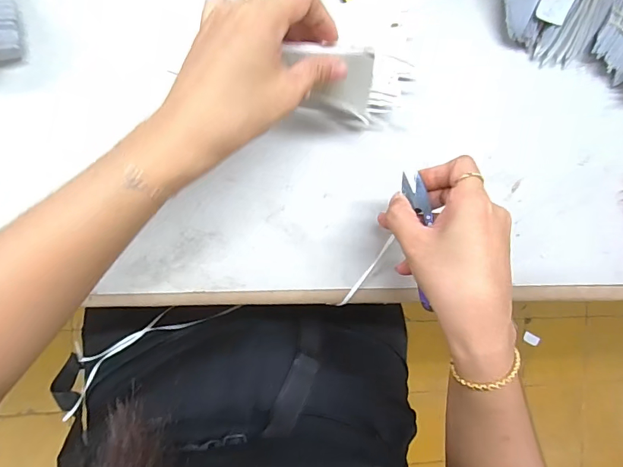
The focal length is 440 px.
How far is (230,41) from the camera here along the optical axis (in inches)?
9.10

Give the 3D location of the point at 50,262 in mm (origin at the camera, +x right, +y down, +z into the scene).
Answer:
(-139, 15, 243)

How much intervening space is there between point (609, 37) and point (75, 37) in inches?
17.67

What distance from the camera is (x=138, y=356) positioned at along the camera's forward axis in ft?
1.554

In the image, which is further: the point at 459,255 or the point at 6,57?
the point at 6,57

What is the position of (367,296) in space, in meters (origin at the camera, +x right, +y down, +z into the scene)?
(0.051, 0.056, 0.385)

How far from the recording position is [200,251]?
36.6cm

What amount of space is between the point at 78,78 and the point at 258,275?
0.211 m

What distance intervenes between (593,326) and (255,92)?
4.501 ft

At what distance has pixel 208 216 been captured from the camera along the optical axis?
36.6 centimetres

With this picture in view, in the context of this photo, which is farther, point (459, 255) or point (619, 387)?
point (619, 387)

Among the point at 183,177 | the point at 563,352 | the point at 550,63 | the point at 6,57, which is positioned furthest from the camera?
the point at 563,352

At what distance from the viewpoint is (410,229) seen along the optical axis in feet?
0.950

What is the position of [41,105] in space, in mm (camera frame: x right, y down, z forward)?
(-208, -99, 348)

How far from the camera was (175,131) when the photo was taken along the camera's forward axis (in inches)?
9.36

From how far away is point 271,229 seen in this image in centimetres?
37.2

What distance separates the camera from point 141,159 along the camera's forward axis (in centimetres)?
24.0

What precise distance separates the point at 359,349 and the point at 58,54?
1.239 ft

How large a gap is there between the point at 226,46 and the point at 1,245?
6.31 inches

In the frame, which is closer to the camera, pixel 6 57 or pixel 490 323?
pixel 490 323

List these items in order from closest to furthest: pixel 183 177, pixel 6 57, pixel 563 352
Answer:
pixel 183 177, pixel 6 57, pixel 563 352

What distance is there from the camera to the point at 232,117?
0.241 m

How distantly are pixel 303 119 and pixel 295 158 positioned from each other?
3.4 cm
